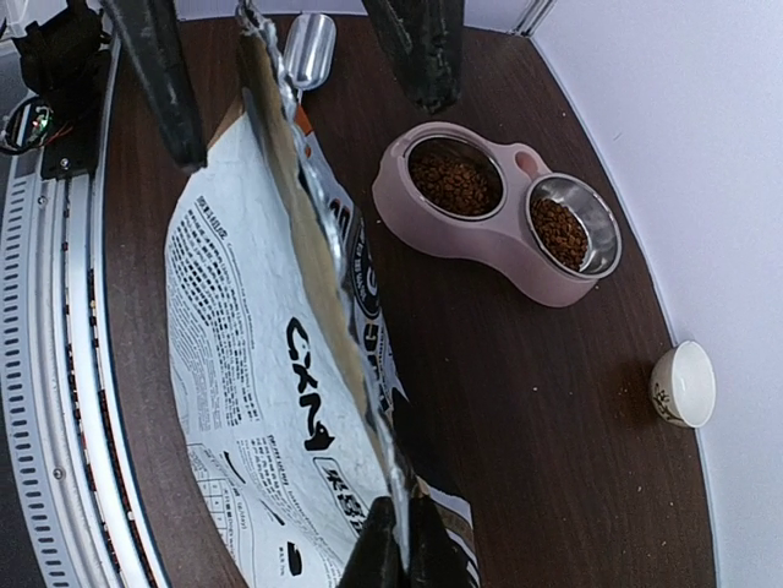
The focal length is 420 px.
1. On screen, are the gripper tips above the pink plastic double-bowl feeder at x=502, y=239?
No
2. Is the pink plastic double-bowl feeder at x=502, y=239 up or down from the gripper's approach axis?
Down
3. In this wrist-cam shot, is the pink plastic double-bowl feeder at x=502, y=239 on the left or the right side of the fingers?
Right
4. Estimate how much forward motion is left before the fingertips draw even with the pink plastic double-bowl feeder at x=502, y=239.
~0.36 m
